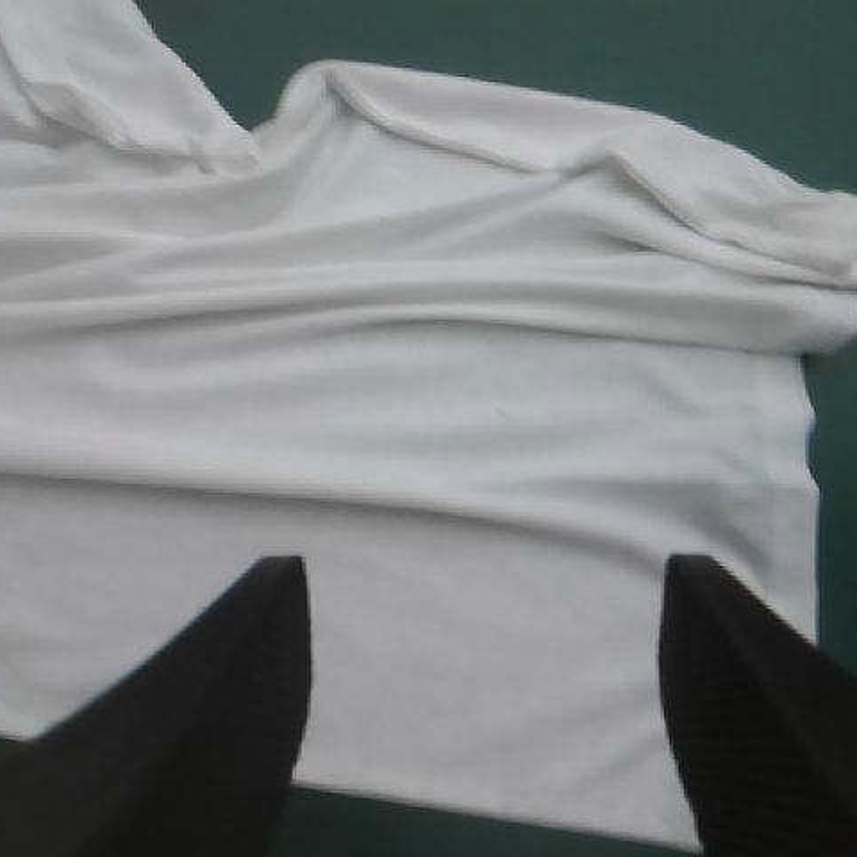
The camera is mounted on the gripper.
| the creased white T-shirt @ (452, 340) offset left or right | Left by 1.3 cm. |
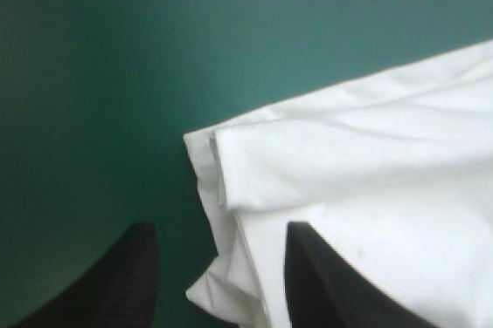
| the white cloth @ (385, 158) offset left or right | Right by 8.4 cm. |
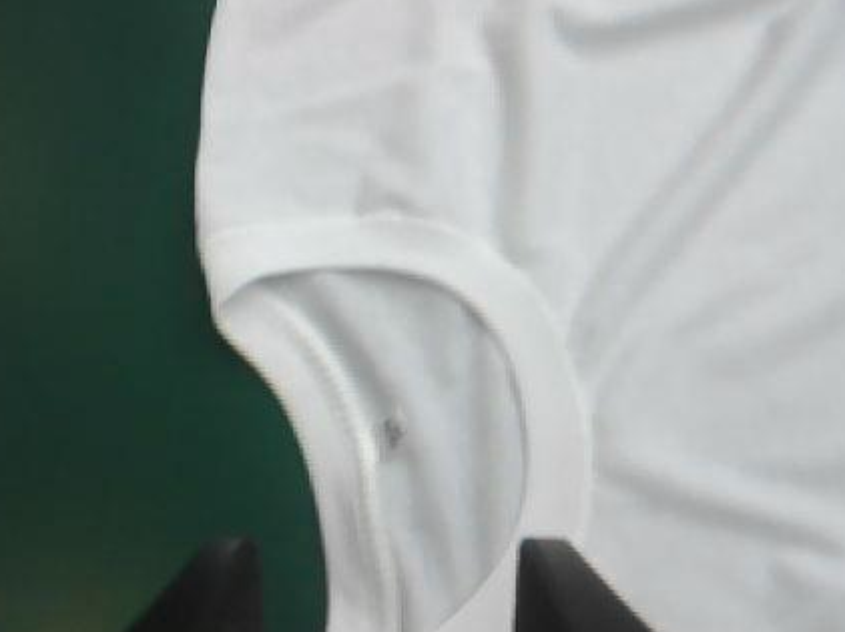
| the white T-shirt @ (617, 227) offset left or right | Right by 8.5 cm. |
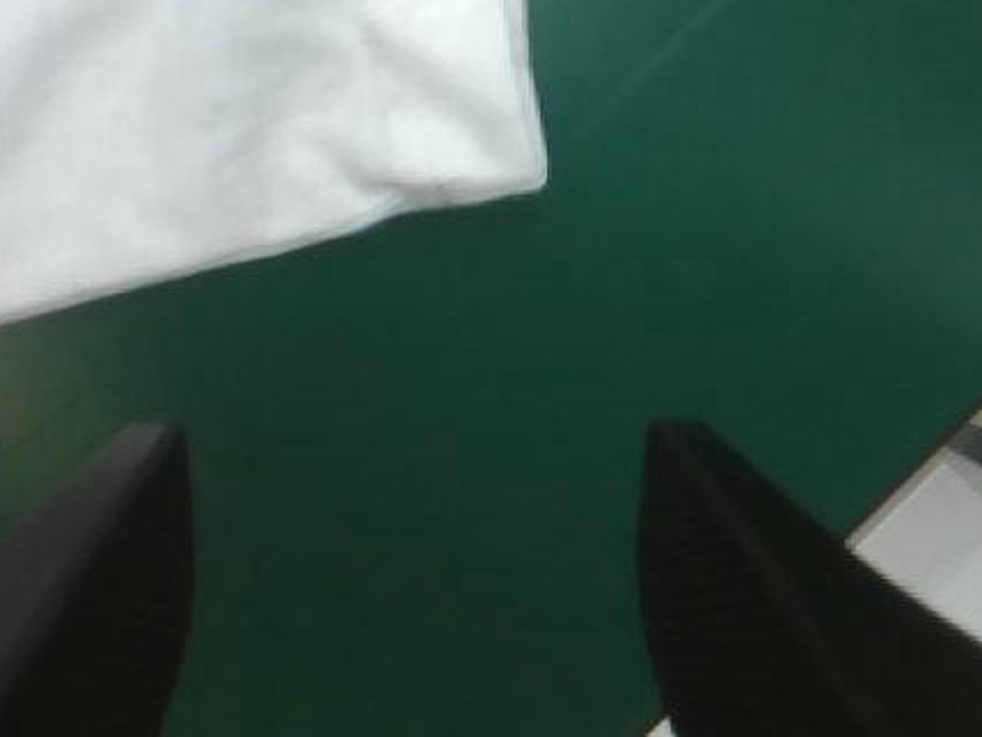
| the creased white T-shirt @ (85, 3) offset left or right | Left by 4.6 cm. |
